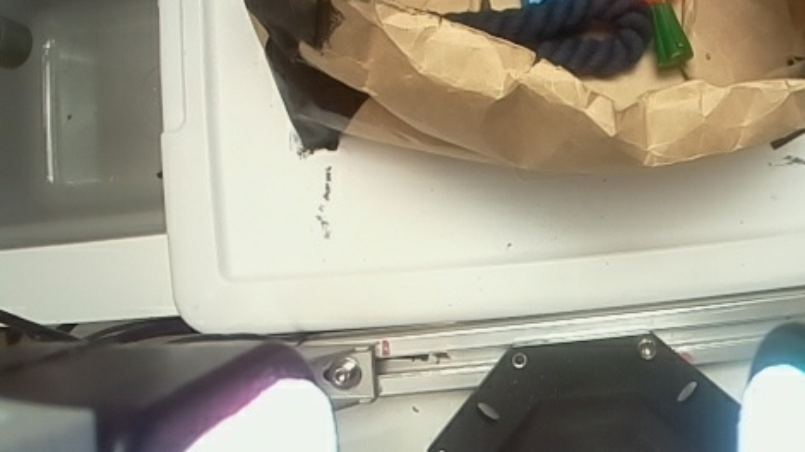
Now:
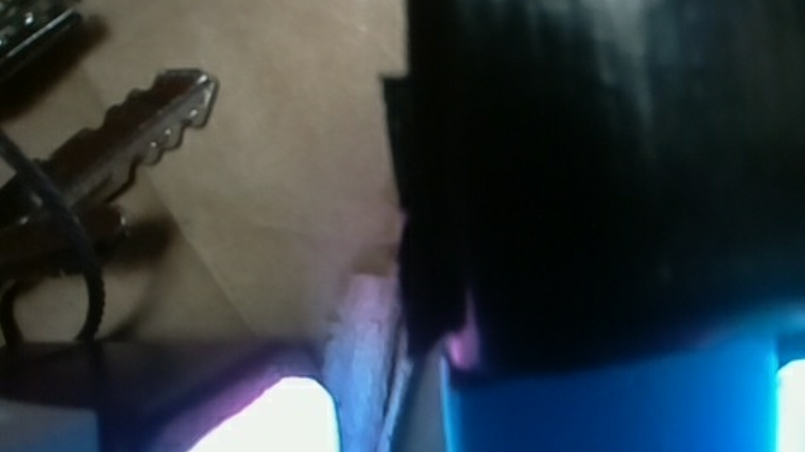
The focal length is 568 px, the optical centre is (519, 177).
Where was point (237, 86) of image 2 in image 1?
out of view
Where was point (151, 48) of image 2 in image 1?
out of view
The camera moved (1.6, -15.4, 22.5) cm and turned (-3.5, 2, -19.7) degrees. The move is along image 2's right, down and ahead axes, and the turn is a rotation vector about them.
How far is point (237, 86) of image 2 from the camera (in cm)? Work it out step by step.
In image 1: out of view, so can't triangulate
Depth ≈ 5.6 cm
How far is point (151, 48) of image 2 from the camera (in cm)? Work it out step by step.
In image 1: out of view, so can't triangulate
Depth ≈ 5.6 cm
